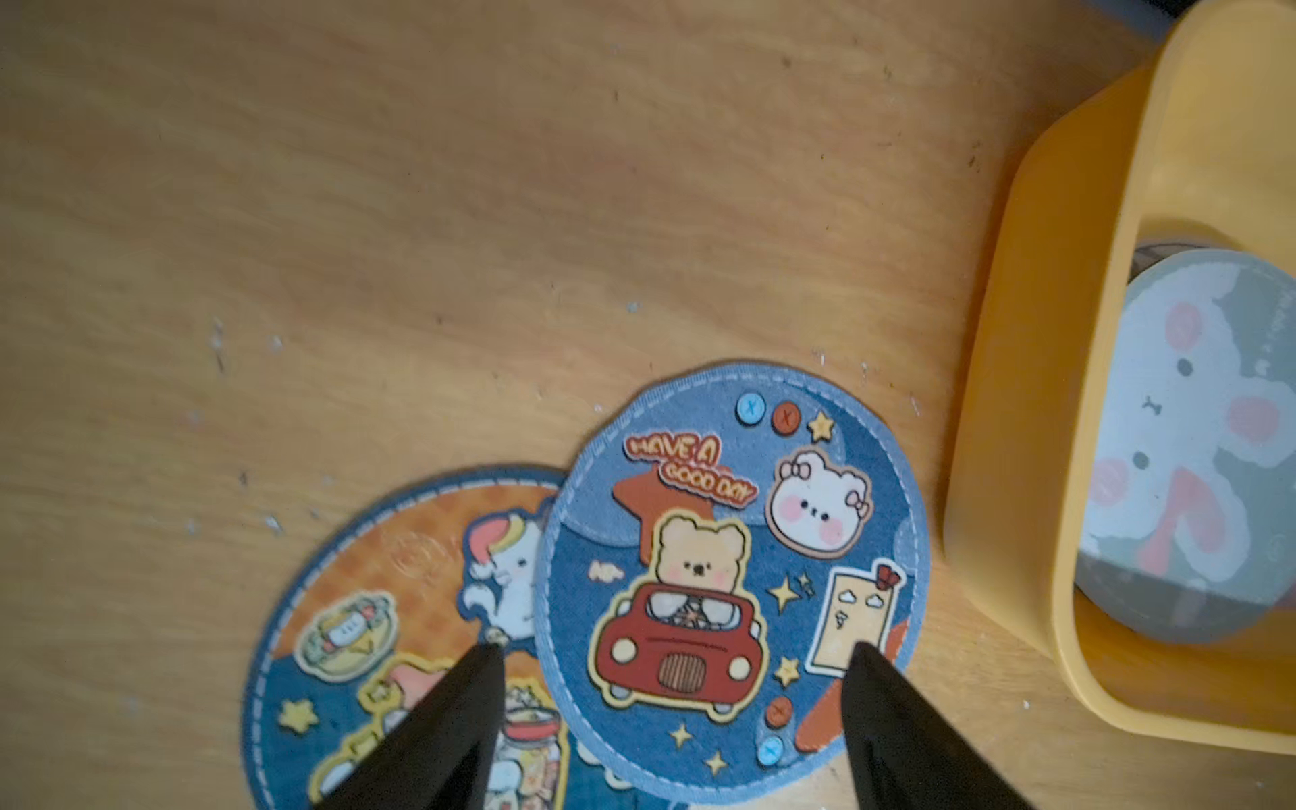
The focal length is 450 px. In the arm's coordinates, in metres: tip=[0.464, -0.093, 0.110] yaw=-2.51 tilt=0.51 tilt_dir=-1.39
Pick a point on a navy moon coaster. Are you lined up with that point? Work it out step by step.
Navy moon coaster: at (736, 552)
Where the gripper would land: (599, 531)
Gap right in the picture ≈ 0.061 m
Gap up in the picture ≈ -0.012 m
Picture right, in the arm's axes = (cos(yaw), sin(yaw)) = (cos(-2.51), sin(-2.51)) = (-0.807, -0.590)
Picture up, in the arm's axes = (-sin(yaw), cos(yaw)) = (0.590, -0.807)
Move = gap right · picture right + gap up · picture up = 0.061 · (-0.807, -0.590) + (-0.012) · (0.590, -0.807) = (-0.056, -0.026) m
New position = tip + move = (0.464, -0.093) + (-0.056, -0.026) = (0.408, -0.119) m
Length of the move = √((-0.056)² + (-0.026)²) = 0.062 m
Lined up (within 0.02 m)? 0.062 ≥ 0.02, so no
